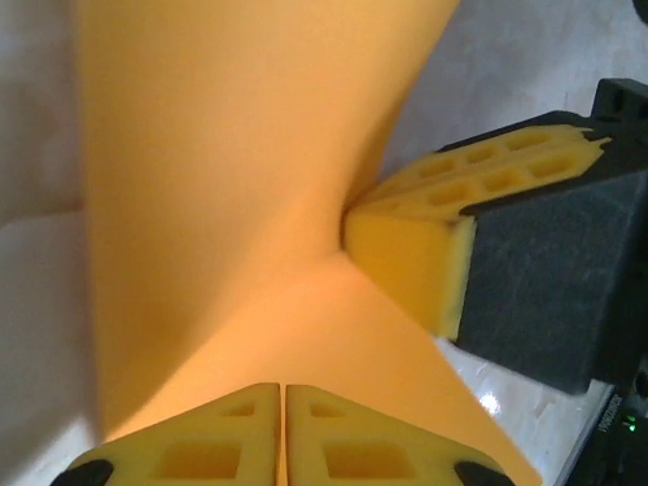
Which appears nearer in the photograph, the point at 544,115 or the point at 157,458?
the point at 157,458

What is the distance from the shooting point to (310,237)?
0.136 metres

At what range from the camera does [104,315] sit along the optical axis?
0.096 meters

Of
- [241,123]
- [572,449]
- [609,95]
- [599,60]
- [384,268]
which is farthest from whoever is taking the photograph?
[572,449]

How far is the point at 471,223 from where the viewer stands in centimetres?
11.4

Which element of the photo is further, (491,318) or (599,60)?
(599,60)

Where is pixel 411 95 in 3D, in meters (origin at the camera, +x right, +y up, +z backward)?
(0.028, 0.047, -0.163)

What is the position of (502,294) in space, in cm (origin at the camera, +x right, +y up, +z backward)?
(4.1, -1.2, -12.1)

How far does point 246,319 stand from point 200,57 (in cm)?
6.1

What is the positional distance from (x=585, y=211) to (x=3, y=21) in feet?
0.375

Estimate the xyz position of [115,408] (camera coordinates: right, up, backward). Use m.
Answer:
(-0.042, -0.033, -0.100)

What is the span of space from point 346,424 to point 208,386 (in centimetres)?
5.2

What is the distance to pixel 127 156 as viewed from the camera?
3.71 inches

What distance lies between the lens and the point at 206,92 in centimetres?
10.5

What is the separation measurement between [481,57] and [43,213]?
168 mm

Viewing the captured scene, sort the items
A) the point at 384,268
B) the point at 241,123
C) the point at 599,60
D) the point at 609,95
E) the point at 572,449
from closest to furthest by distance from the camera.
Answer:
the point at 241,123 → the point at 384,268 → the point at 609,95 → the point at 599,60 → the point at 572,449

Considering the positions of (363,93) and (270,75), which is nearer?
(270,75)

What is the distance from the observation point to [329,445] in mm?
71

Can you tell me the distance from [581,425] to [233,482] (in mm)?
372

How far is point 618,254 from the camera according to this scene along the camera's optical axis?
113 millimetres

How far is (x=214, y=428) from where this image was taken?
73 mm

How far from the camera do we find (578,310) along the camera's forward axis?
121 millimetres

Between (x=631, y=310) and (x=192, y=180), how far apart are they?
0.343 ft
